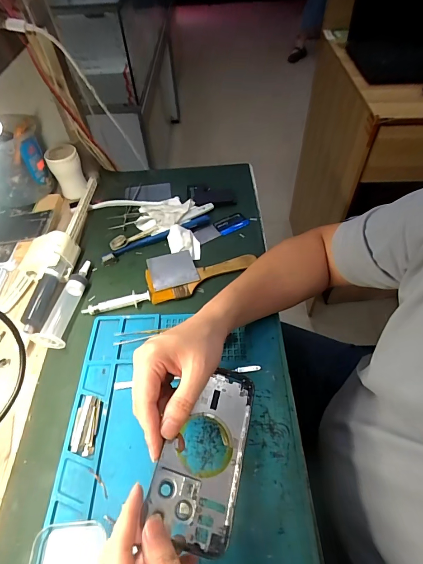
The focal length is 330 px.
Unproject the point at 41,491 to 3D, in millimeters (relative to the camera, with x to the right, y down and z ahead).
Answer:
(-171, 211, 331)

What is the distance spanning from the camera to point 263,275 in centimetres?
39.5

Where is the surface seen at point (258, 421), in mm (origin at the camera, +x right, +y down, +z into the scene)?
(51, 152, 356)

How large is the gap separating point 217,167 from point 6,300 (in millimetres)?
440

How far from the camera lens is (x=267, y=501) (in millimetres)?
312

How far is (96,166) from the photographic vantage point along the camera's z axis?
2.119 ft

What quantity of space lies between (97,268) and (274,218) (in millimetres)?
1383

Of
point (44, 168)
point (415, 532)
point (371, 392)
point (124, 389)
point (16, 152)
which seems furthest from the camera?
point (44, 168)

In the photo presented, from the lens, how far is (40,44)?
1.272ft

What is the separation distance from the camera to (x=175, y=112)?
7.590 feet

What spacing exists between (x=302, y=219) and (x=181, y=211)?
0.926 meters

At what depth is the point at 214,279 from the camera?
0.483 m

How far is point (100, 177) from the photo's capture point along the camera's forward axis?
630mm

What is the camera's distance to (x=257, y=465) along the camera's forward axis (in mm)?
330

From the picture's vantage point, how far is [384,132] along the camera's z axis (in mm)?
706

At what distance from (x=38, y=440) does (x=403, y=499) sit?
36.0cm

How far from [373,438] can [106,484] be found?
0.271m

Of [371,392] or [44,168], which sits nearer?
[371,392]

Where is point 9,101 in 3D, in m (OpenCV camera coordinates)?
(-0.335, -0.299, 0.546)

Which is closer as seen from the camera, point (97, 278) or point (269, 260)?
point (269, 260)

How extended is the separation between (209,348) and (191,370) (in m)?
0.031

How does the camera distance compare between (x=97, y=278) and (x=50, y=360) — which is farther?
(x=97, y=278)

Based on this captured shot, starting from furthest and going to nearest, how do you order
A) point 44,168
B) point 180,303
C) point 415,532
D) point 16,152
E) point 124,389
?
point 44,168 > point 16,152 > point 180,303 > point 124,389 > point 415,532
